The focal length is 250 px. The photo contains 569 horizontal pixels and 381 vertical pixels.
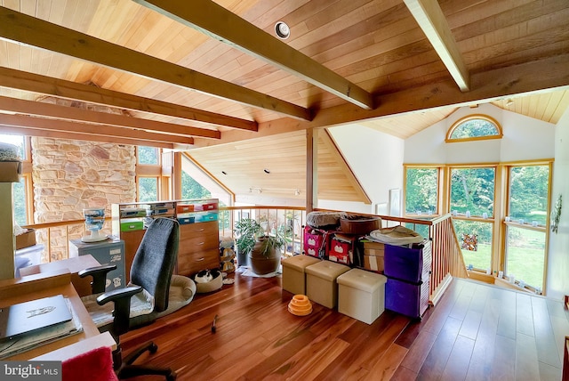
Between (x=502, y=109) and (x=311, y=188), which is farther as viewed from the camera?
(x=502, y=109)

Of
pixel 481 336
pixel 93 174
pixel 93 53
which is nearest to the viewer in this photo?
pixel 93 53

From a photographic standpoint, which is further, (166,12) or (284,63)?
(284,63)

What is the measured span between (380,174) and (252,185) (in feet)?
11.3

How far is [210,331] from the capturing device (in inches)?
88.4

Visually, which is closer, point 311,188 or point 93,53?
point 93,53

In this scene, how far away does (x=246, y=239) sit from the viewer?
11.9ft

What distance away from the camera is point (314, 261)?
3.04 meters

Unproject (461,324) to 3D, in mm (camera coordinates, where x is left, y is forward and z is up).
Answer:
(-1673, 2371, -1262)

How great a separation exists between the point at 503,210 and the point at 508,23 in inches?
242

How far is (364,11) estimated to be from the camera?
1.78 metres

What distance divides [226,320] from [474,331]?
7.49 feet

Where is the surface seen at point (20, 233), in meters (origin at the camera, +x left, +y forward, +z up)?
(2.54, 2.42, -0.42)

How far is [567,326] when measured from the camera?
2.34 metres

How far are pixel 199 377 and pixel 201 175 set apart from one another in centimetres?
662

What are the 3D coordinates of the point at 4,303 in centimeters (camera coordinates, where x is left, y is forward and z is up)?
(131, 118, -53)

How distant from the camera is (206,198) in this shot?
12.1 feet

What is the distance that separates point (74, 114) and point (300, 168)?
11.8 feet

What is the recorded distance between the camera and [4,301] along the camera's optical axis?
121 centimetres

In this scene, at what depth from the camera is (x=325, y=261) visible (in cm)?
302

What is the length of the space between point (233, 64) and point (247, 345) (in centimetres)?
260

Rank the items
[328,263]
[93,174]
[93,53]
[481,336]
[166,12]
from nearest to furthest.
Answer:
[166,12] → [93,53] → [481,336] → [328,263] → [93,174]

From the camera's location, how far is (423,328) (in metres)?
2.31
